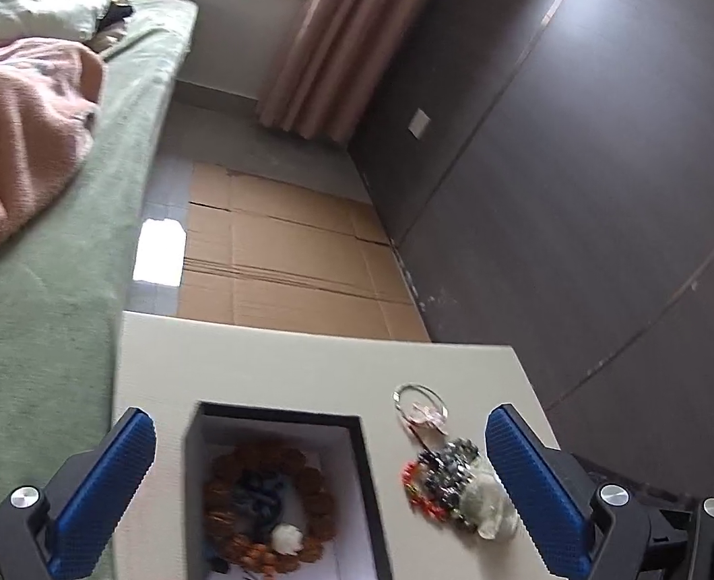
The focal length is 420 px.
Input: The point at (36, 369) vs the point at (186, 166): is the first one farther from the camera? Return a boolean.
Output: False
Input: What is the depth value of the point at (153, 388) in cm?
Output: It's 25.7 centimeters away.
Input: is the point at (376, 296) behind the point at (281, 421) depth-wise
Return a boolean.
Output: True
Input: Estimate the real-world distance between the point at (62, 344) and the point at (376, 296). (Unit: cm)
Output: 99.6 centimeters or so.
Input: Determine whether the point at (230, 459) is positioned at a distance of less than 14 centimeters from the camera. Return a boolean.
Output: False
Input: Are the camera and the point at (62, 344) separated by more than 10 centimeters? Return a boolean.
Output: True
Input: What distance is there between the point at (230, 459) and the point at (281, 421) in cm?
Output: roughly 3.9 centimeters
